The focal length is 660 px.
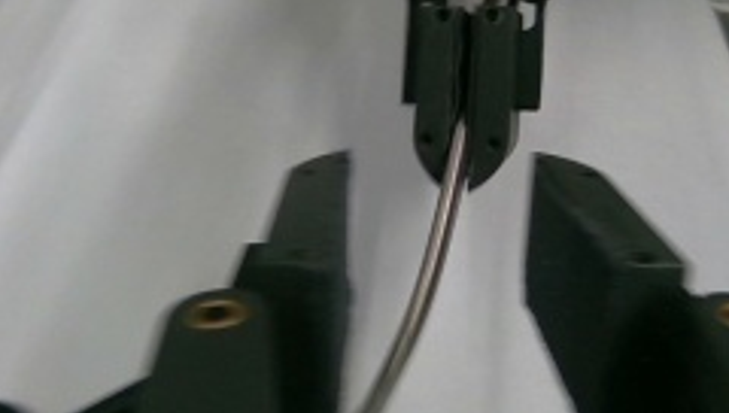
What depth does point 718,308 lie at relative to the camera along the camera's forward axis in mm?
70

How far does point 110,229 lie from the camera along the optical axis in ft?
0.595

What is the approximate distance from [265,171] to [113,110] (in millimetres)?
54

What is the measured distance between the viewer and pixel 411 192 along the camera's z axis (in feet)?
0.628

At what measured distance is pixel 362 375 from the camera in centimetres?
16.2

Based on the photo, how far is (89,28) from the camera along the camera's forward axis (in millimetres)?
224

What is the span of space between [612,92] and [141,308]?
0.159 metres

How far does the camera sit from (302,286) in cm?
7.6

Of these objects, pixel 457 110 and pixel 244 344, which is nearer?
pixel 244 344

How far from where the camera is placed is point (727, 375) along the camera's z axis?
0.202 ft

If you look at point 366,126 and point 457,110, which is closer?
point 457,110

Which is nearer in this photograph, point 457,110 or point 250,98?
point 457,110

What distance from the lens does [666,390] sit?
0.250ft

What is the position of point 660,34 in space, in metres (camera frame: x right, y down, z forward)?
(0.107, -0.062, 0.231)

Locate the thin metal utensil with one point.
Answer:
[429,259]

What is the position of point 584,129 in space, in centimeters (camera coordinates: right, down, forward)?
(7.0, -2.5, 20.6)

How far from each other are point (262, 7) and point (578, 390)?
0.187 metres

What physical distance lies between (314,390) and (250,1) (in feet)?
0.609
